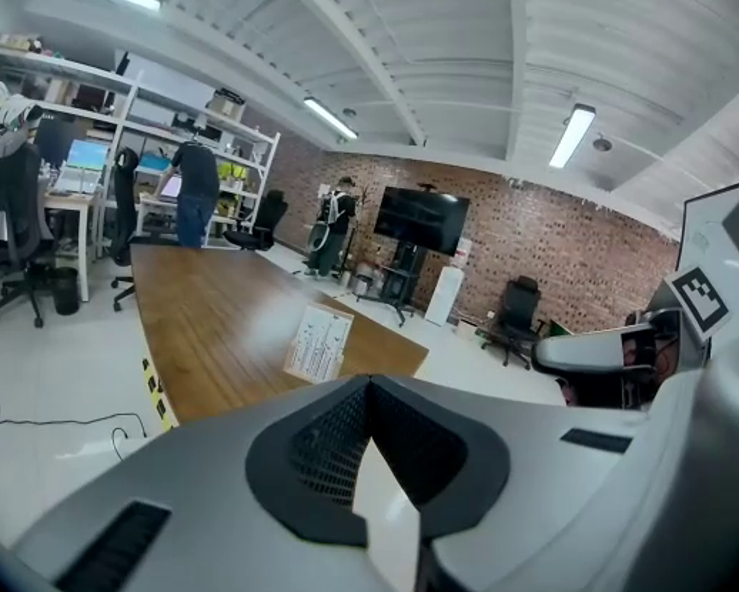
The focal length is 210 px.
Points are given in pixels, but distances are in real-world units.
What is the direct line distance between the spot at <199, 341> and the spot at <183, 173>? 1683 millimeters.
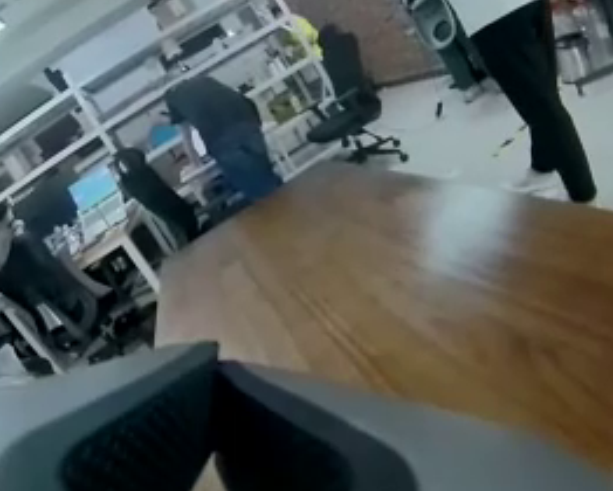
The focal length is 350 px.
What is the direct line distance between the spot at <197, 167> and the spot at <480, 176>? 1816 millimeters.
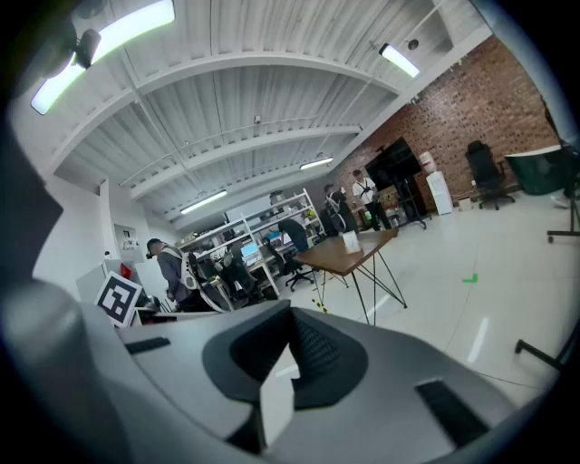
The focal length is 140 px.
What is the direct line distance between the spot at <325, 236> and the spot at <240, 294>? 2411 millimeters.
